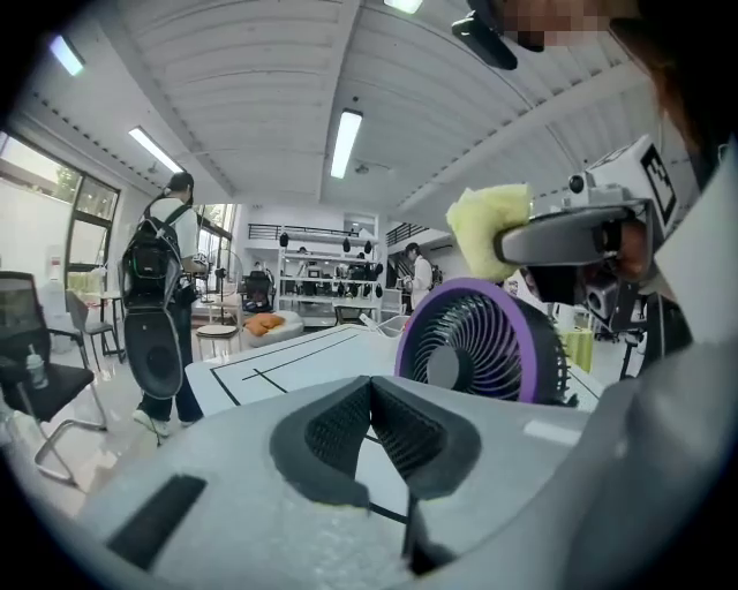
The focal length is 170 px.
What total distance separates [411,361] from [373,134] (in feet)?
8.78

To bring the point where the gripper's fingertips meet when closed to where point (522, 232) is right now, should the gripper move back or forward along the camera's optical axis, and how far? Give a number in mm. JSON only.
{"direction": "back", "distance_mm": 24}

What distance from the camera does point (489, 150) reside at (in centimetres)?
163.0

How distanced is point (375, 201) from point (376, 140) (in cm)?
186.9

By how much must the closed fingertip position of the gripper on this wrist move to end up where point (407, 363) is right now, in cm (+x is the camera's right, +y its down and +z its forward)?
(3.5, 2.9, 7.6)

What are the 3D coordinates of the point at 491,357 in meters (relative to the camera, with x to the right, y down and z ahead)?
(0.085, 0.047, 0.103)

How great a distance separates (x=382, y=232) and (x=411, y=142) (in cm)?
221.9

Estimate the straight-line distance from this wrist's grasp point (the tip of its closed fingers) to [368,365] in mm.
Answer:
302

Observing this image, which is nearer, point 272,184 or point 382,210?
point 272,184

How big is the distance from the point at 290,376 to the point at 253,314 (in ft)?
10.54

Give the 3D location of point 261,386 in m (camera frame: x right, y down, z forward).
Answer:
(-0.191, 0.170, 0.256)

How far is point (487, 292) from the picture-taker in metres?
0.10

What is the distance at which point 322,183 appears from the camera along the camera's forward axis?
9.943 feet

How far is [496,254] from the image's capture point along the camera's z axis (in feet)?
0.34

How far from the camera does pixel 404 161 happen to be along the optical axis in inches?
92.87

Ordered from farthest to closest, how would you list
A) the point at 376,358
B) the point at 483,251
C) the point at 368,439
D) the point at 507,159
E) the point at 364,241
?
the point at 364,241 > the point at 507,159 > the point at 376,358 > the point at 368,439 > the point at 483,251

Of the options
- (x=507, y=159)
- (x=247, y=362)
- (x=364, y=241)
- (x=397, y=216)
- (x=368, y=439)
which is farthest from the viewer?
(x=397, y=216)

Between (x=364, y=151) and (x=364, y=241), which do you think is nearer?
(x=364, y=151)

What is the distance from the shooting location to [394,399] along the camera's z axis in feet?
0.28

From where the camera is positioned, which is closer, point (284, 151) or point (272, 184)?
point (284, 151)

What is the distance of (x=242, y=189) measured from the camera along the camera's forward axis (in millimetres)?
2916

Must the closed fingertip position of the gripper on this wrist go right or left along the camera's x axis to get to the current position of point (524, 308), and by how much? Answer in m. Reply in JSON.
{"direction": "right", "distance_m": 0.087}

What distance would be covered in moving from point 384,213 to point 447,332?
4316mm

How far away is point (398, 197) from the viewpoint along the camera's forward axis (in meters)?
3.55

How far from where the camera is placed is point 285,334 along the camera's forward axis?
7.512ft

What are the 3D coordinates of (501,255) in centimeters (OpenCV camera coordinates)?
(9.0, -2.5, 10.2)

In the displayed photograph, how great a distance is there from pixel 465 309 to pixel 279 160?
10.815 feet
